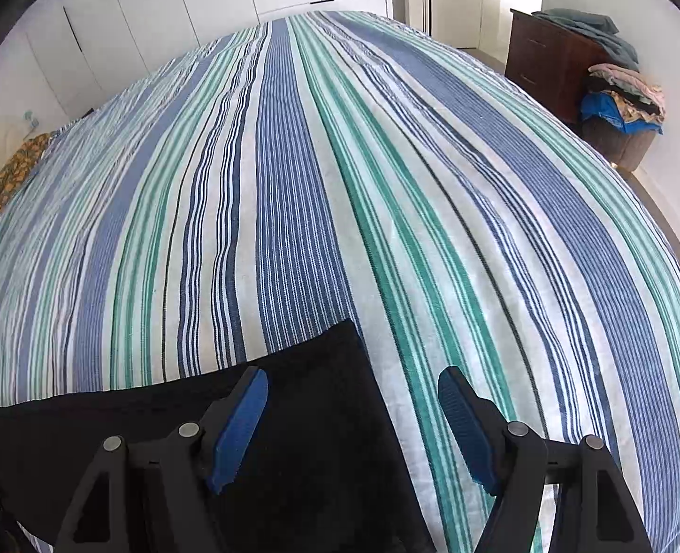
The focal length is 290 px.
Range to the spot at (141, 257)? roughly 20.5 cm
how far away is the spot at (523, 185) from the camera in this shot roughly 18.5 cm
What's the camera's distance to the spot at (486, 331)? roughly 13.9 cm
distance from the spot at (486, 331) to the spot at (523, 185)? roughly 12.8 cm
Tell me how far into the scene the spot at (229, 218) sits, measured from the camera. roughly 20.6 cm
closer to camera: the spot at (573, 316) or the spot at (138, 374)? the spot at (573, 316)
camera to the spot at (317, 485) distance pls roughly 11.3 cm
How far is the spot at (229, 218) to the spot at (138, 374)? roughly 13.2 cm
